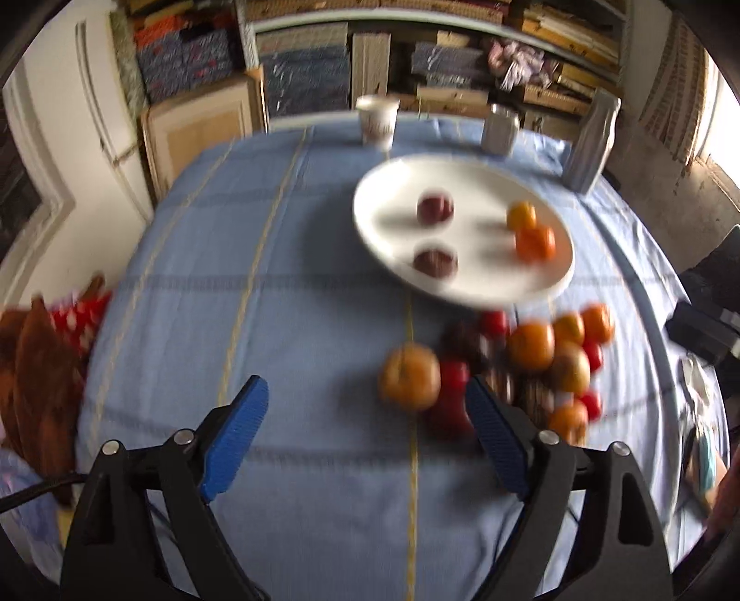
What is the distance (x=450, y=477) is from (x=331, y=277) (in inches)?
8.19

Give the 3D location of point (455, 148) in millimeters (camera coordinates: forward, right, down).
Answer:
(451, 165, -288)

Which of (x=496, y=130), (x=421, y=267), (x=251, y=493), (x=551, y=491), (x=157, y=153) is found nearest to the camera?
(x=551, y=491)

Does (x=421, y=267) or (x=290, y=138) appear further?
(x=290, y=138)

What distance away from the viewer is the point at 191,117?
34.93 inches

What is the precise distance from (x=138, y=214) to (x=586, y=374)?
166.6 cm

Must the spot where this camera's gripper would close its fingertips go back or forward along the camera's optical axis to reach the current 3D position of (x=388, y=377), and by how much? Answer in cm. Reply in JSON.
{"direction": "forward", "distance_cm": 6.4}

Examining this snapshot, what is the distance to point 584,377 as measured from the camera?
0.174m

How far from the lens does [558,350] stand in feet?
0.633

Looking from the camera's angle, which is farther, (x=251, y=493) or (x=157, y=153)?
(x=157, y=153)

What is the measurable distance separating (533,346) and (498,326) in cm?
3.4

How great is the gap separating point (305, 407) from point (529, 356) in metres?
0.179

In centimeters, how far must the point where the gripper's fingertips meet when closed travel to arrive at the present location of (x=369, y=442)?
9.0

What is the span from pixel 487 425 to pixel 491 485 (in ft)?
0.433

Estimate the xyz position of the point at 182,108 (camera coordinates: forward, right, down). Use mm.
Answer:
(847, -826, -883)

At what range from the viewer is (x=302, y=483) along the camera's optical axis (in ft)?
0.570

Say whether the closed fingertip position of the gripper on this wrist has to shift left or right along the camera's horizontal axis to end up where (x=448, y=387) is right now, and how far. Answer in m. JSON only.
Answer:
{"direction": "right", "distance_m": 0.060}

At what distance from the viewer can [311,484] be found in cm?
17.4

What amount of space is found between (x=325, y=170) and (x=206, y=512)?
439 millimetres

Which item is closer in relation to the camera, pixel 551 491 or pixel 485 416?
pixel 551 491

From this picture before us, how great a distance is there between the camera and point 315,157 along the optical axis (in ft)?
1.404

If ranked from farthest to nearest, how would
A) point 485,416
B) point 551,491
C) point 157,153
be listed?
point 157,153, point 485,416, point 551,491

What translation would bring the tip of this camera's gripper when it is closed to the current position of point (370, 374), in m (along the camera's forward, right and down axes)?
(0.092, 0.004, 0.021)

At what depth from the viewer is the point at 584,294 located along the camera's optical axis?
0.263 m

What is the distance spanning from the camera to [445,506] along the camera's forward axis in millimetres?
161

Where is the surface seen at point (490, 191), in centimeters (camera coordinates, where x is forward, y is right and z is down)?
(34.5, 17.1, -15.7)

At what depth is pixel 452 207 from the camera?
294 millimetres
